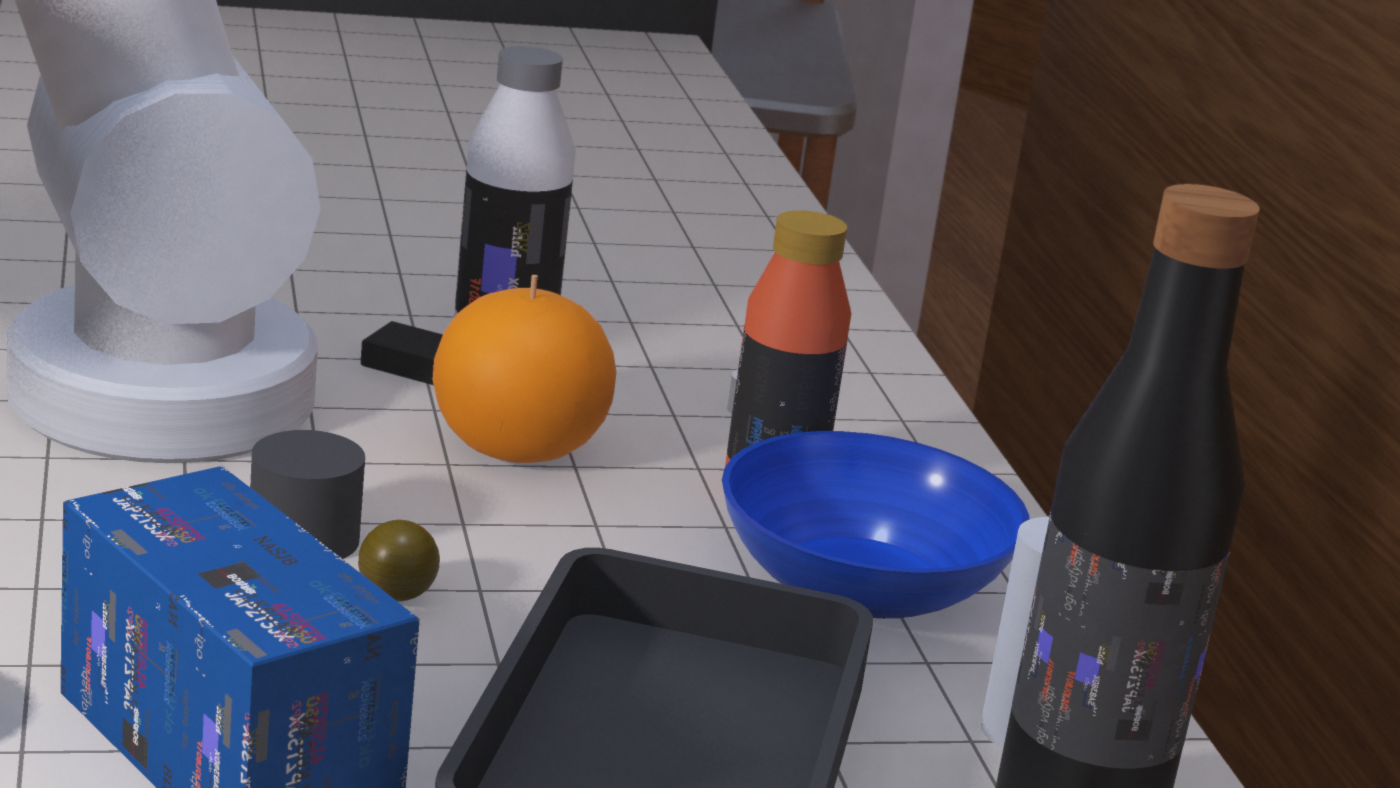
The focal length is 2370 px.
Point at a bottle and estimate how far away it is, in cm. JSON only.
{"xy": [793, 335], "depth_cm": 99.9}
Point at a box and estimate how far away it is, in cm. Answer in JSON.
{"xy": [230, 642], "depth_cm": 72.9}
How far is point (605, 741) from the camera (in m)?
0.840
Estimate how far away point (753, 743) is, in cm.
85.1
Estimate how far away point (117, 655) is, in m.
0.790
